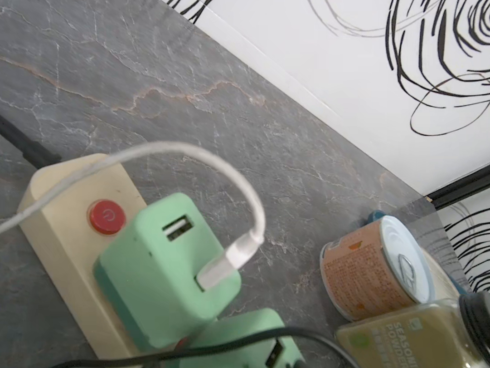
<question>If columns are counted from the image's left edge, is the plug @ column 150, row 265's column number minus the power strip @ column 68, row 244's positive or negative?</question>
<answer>positive</answer>
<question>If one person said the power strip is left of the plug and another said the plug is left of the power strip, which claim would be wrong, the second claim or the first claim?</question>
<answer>the second claim</answer>
